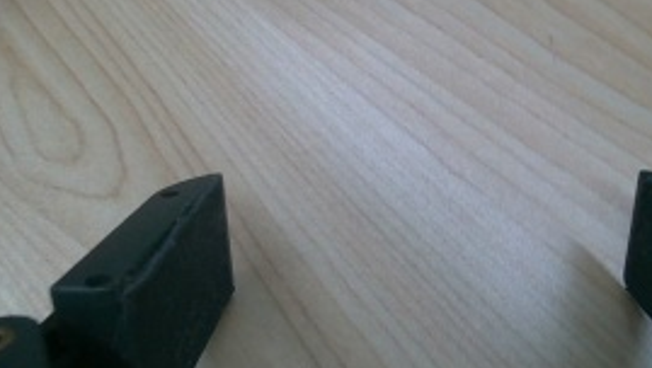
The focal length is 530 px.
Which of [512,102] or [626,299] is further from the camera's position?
[512,102]

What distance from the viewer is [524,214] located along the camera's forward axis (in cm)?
10.9

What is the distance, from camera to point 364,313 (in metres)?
0.10

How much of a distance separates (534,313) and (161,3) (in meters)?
0.12

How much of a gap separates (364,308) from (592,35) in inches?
3.68

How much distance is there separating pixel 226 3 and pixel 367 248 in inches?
3.09

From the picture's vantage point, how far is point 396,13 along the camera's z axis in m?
0.14

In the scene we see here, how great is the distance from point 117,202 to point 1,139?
0.108ft

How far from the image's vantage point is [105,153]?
122 mm

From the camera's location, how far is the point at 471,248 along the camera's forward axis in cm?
10.6

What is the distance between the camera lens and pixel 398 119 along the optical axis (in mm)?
122

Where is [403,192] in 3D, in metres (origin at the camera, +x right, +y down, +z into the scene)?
(0.017, 0.002, 0.113)

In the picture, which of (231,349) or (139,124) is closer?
(231,349)

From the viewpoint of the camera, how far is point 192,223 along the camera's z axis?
77mm

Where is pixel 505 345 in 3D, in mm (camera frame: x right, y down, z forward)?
(34, 30, 97)

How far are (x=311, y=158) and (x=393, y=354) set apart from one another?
4.6cm

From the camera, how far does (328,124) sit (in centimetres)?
12.3

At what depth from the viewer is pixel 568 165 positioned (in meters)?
0.11

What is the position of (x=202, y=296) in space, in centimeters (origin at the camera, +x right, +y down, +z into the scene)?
(-1.8, 1.6, 8.0)

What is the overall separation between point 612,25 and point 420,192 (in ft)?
0.24

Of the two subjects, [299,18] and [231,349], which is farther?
[299,18]
